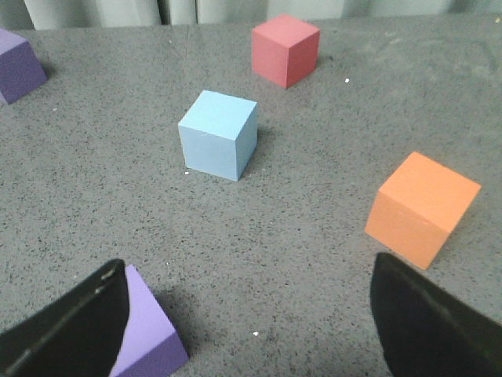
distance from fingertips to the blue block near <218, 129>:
263 mm
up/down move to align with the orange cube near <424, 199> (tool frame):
52 mm down
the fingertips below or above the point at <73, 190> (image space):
below
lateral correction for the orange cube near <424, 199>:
right
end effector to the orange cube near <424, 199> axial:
185 mm
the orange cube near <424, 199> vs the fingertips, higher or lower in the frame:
higher
